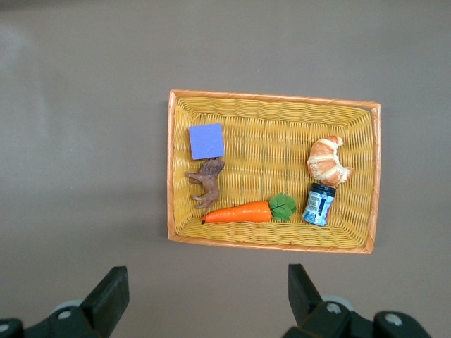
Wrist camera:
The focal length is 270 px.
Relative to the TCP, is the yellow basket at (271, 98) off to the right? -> Yes.
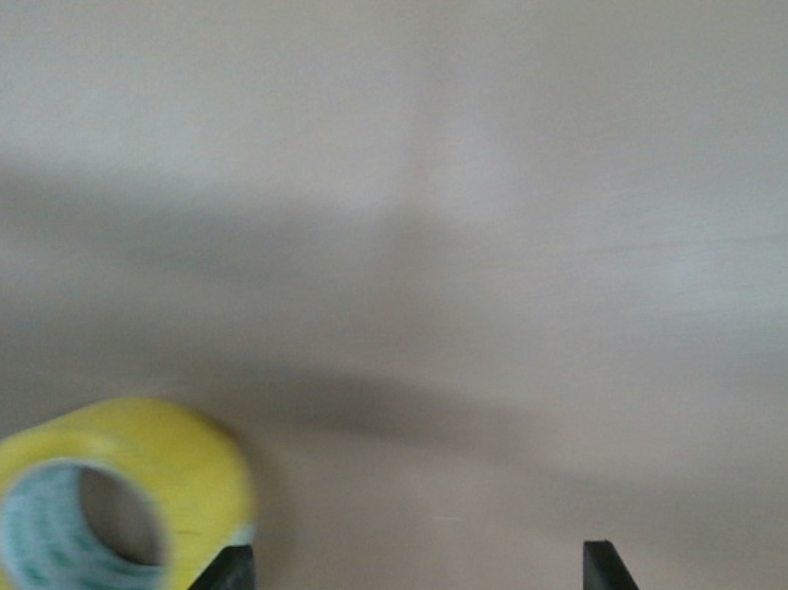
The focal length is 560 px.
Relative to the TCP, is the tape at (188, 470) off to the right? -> No.
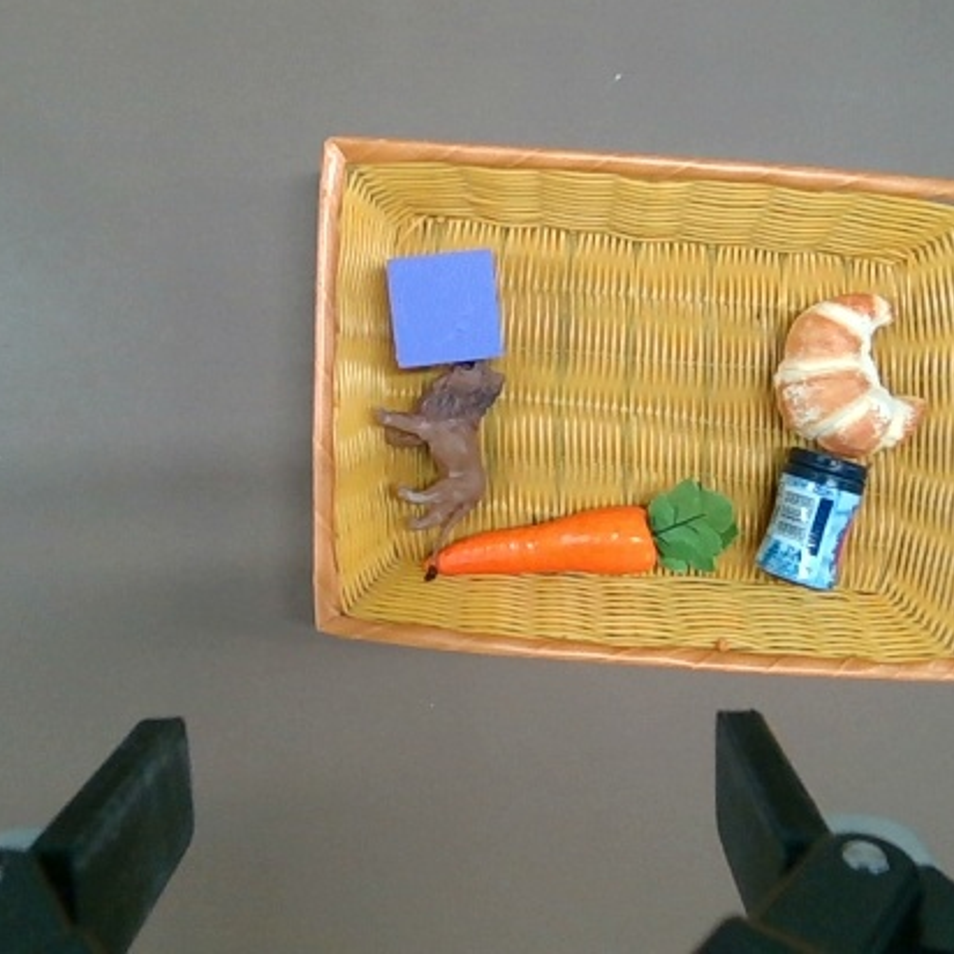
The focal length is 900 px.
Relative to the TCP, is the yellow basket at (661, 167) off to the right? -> Yes.
